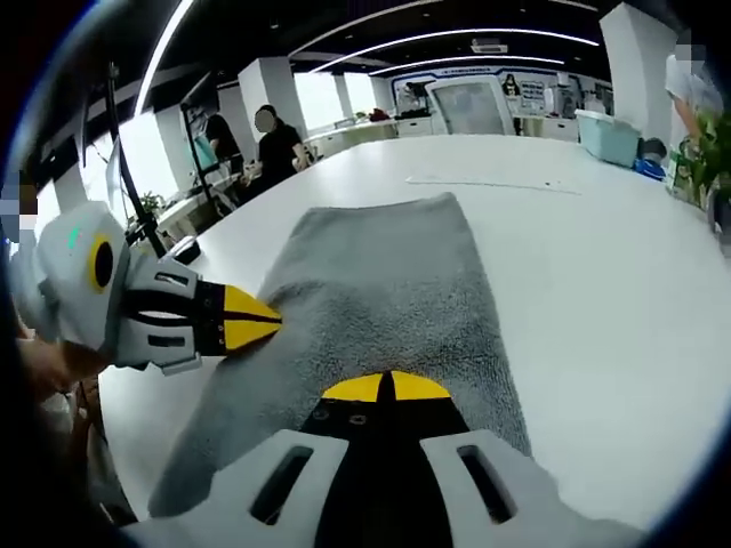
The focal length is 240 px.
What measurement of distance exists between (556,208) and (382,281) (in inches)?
9.58

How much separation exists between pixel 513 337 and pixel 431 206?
6.98 inches

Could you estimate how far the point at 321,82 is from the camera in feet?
14.20

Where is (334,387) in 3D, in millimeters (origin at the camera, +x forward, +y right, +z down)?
(90, -19, 50)

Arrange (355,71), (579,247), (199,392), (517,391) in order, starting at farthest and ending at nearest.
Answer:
(355,71), (579,247), (199,392), (517,391)

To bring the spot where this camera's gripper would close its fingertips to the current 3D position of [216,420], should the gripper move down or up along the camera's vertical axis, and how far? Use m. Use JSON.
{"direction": "down", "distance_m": 0.039}

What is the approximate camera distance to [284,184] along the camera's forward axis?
2.074 ft

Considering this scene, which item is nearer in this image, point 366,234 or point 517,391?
point 517,391

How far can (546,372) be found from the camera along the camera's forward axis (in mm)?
100

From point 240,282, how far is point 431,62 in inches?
284.67

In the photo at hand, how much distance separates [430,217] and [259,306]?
18.4 centimetres

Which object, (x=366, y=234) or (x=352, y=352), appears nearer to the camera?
(x=352, y=352)

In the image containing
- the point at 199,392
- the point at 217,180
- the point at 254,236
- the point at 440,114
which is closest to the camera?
the point at 199,392

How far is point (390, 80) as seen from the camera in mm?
5499

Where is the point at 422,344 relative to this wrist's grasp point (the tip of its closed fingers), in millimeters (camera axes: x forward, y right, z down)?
(3, 13, -11)

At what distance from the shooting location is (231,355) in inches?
5.64

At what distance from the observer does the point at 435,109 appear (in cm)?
105.7

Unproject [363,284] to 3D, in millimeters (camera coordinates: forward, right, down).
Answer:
(179, -11, 14)

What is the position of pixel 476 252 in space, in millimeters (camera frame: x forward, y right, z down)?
(191, 81, -11)

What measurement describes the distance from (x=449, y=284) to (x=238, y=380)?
0.16m

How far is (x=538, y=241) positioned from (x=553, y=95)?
3463mm

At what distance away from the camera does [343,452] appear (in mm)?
53

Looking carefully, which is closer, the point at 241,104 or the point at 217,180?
the point at 217,180

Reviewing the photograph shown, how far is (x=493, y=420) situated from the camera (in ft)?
0.28

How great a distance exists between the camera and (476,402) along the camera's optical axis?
0.317ft

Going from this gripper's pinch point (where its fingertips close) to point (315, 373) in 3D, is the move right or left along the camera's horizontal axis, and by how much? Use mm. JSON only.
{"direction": "left", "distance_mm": 47}

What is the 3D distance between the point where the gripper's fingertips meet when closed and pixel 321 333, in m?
0.05
